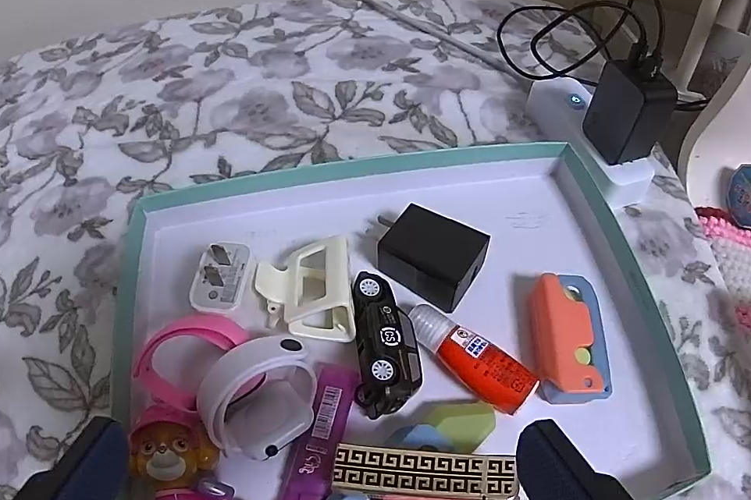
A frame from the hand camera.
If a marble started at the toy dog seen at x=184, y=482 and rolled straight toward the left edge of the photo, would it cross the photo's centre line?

no

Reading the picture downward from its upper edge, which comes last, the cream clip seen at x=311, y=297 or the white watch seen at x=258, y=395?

the white watch

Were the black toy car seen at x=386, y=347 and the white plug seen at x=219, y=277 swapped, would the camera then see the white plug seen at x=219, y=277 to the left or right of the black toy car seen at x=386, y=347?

right

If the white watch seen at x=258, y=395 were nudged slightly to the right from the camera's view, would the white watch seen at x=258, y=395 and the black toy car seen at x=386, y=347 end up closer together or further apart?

closer together

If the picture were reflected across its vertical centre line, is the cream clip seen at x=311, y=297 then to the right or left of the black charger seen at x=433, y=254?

right

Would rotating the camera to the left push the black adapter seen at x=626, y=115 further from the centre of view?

yes

